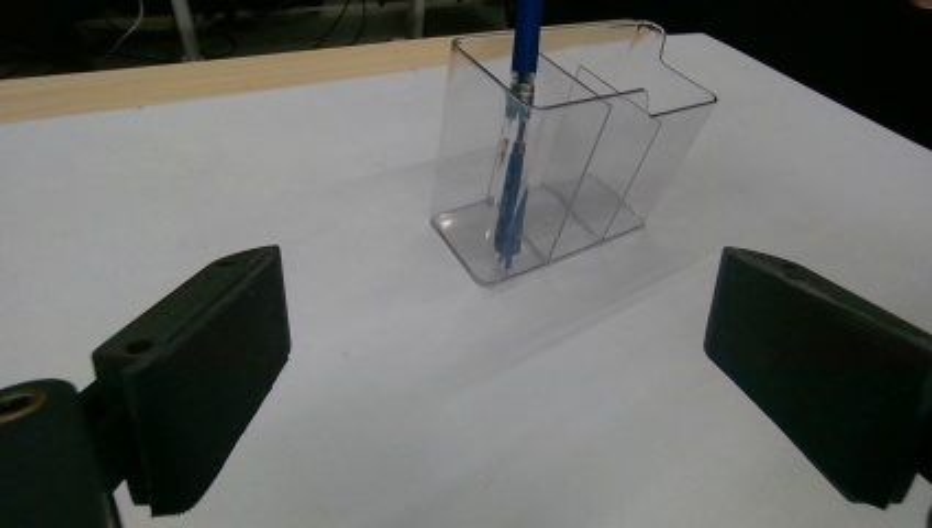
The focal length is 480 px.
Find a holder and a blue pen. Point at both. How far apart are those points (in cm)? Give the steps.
Holder: pixel (557, 166), depth ≈ 20.1 cm
Blue pen: pixel (508, 225), depth ≈ 21.9 cm
Gap in the image plane ≈ 3.0 cm
Depth gap = 21.9 − 20.1 = 1.8 cm
Straight-line distance = √(gap in the image plane² + depth gap²) = √(3.0² + 1.8²) = 3.5 cm
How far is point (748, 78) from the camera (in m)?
0.495
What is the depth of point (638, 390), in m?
0.215
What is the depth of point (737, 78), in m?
0.490
